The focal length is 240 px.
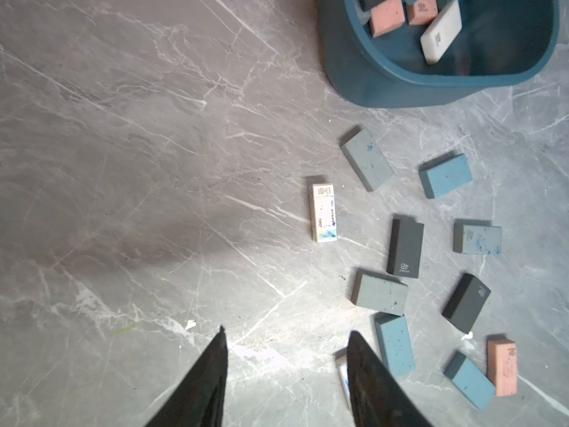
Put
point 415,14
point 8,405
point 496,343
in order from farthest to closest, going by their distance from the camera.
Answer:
point 496,343, point 415,14, point 8,405

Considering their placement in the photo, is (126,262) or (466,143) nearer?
(126,262)

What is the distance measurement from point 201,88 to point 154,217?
9.5 centimetres

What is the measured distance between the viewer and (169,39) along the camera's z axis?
0.174 metres

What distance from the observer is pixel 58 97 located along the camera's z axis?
161 mm

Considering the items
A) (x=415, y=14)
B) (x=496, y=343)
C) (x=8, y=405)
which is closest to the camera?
(x=8, y=405)

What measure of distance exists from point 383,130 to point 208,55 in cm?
15.3

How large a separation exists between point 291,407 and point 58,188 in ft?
0.734

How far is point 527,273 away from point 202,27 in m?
0.366

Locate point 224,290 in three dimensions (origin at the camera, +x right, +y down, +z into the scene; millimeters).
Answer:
(-45, 54, 181)

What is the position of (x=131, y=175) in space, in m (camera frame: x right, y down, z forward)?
(-0.107, -0.025, 0.169)

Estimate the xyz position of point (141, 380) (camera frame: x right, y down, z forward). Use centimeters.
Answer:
(-10.0, 10.9, 17.1)

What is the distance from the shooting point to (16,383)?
157 millimetres

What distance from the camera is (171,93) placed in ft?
0.572

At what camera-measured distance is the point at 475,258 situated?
0.742ft

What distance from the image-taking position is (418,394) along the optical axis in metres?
0.214

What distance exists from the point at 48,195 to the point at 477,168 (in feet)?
1.147

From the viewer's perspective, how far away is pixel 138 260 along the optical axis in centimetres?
17.0

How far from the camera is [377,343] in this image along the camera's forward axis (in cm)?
20.6

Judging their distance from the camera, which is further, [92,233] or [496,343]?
[496,343]

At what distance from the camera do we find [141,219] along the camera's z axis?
0.171m

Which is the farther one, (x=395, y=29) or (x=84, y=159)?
(x=395, y=29)

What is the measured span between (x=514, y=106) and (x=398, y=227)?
180mm
